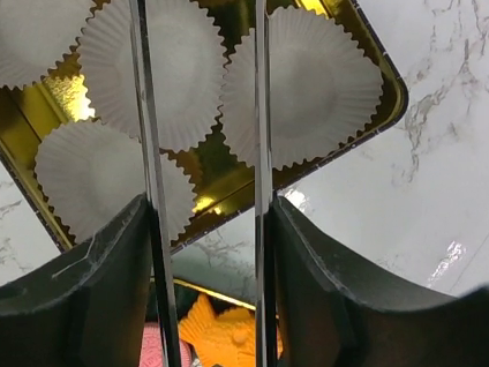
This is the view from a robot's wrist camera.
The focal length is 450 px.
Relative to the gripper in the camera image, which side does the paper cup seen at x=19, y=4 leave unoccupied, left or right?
Right.
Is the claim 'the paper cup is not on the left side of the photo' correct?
No.
